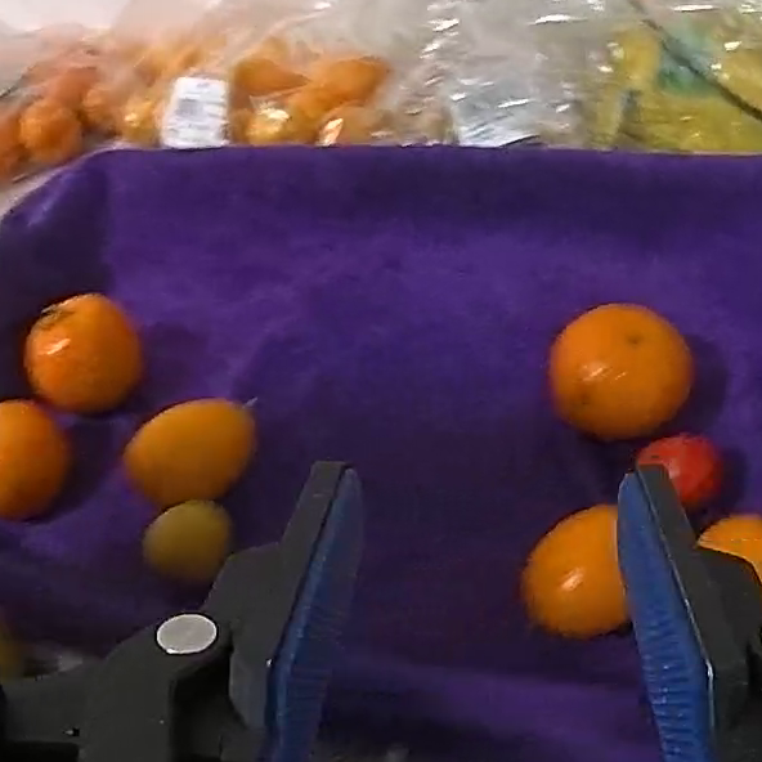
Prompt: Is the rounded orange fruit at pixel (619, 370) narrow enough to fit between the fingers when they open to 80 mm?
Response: yes

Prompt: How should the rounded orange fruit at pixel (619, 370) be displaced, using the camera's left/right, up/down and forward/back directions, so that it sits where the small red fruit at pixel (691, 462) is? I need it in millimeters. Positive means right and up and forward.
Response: [+18, -24, -17]

